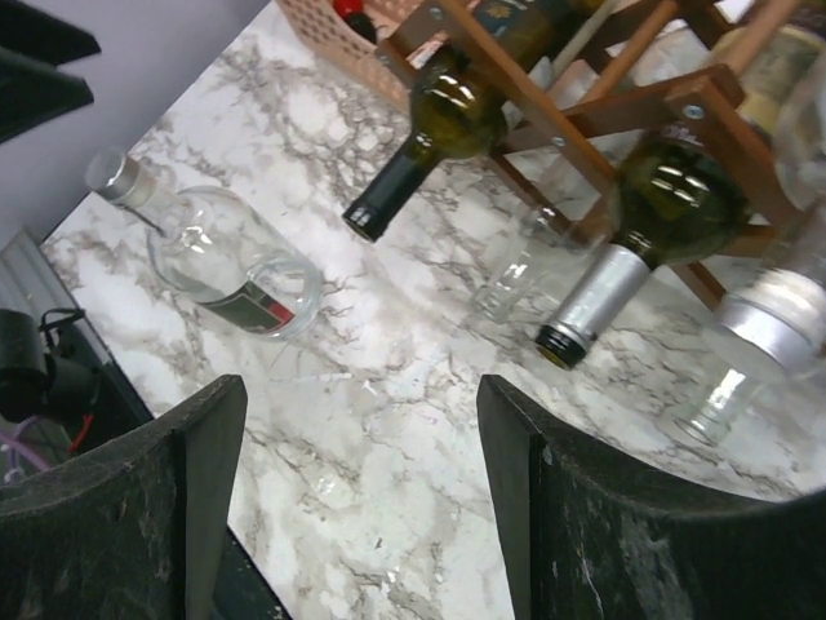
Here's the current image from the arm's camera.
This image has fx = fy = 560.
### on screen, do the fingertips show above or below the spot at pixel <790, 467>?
above

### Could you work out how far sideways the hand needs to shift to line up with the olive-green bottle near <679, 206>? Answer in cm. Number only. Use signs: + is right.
+15.8

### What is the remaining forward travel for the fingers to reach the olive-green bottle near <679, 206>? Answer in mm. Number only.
145

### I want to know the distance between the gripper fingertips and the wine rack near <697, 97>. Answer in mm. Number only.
197

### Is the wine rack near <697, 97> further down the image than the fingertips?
no

